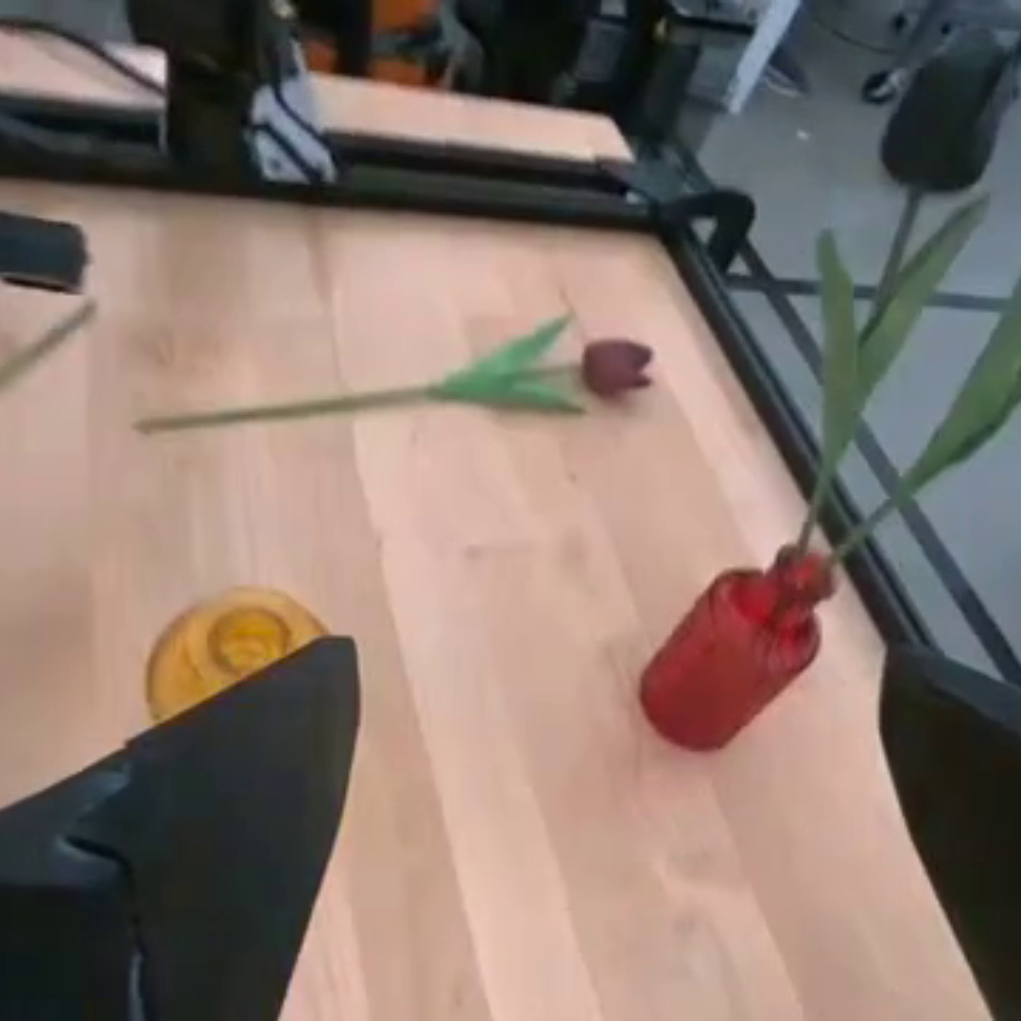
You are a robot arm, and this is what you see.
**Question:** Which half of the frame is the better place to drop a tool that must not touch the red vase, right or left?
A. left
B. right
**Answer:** A

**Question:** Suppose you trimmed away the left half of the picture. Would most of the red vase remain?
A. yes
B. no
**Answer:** A

